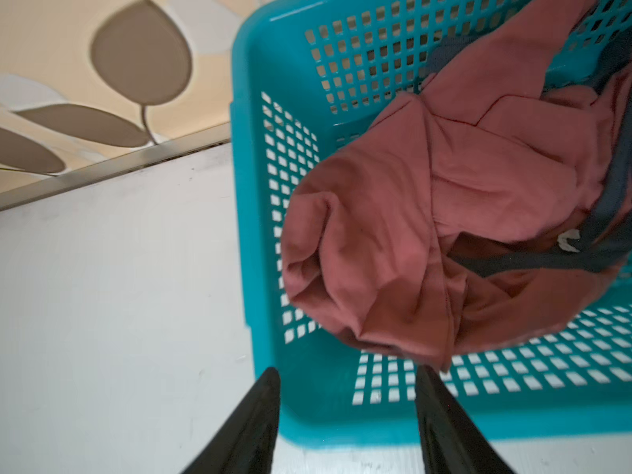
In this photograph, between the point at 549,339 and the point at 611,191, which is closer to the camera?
the point at 549,339

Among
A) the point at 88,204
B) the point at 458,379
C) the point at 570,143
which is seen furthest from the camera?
the point at 88,204

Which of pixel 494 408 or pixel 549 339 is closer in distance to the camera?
pixel 494 408

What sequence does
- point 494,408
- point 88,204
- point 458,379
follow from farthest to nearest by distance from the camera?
point 88,204, point 458,379, point 494,408

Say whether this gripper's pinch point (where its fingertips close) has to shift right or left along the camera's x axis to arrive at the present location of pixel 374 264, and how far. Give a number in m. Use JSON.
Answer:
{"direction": "right", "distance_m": 0.033}

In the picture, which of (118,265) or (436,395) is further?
(118,265)

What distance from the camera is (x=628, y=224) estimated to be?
0.174m

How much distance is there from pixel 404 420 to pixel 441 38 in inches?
9.26

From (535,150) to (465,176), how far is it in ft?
0.177

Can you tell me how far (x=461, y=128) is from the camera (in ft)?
0.626

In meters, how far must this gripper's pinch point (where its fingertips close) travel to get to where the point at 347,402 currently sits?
0.073

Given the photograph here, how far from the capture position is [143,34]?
0.733 feet

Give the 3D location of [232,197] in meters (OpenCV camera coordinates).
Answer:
(-0.089, -0.041, 0.300)

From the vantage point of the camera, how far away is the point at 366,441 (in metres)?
0.138

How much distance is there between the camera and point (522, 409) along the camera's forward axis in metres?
0.119

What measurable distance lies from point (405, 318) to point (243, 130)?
15.7 centimetres

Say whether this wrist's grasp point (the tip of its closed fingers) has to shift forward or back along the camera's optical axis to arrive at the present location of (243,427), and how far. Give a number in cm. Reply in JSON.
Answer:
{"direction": "back", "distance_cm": 2.5}

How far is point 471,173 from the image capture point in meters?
0.191

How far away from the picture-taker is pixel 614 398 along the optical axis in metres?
0.109

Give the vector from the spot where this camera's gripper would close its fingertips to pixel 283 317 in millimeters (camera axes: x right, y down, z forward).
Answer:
(-29, -2, 72)

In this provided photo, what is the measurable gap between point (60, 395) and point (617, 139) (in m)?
0.588

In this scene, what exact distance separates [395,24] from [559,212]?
0.178m

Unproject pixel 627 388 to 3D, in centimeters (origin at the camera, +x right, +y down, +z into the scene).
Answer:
(14.8, 6.8, 11.1)

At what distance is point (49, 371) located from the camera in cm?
34.0

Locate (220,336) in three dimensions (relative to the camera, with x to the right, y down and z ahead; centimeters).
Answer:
(-9.4, 9.4, 28.4)

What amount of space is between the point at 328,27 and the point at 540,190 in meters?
0.189

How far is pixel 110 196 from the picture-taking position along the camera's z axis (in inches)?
13.73
